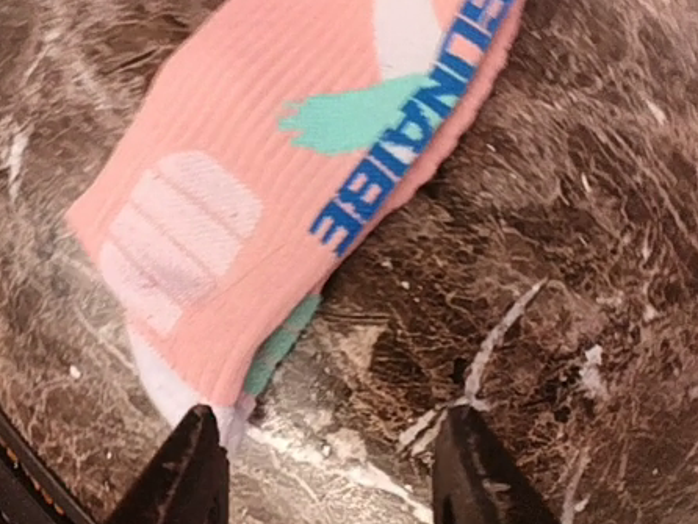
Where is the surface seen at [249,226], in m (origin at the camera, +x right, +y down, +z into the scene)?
(-0.030, -0.011, 0.157)

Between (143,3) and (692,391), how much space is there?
252 millimetres

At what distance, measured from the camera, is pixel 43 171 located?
18.3 centimetres

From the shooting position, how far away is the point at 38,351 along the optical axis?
0.597 ft

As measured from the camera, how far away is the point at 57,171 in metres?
0.183

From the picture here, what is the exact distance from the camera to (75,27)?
0.603 feet

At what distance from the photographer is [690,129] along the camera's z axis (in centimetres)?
16.4

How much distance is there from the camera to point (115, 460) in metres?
0.179

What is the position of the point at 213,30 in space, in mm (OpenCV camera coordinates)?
(-43, -75, 158)

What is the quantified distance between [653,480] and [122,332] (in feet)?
0.654

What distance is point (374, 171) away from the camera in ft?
0.485

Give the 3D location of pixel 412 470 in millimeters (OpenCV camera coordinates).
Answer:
(22, 70, 170)

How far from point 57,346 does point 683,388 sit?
0.756 feet

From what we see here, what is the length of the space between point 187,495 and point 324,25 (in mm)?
138

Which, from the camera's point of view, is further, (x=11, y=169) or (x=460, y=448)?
(x=11, y=169)

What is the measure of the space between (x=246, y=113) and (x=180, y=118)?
2.1 centimetres

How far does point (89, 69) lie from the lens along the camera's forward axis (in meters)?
0.183

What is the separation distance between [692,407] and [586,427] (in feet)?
0.142

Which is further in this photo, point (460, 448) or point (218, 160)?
point (218, 160)

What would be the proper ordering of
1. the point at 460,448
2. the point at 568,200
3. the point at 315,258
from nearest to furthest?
the point at 460,448 → the point at 315,258 → the point at 568,200

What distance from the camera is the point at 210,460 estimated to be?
0.077 m

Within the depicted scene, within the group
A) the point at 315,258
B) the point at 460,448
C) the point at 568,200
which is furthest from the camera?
the point at 568,200

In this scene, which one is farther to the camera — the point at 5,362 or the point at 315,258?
the point at 5,362
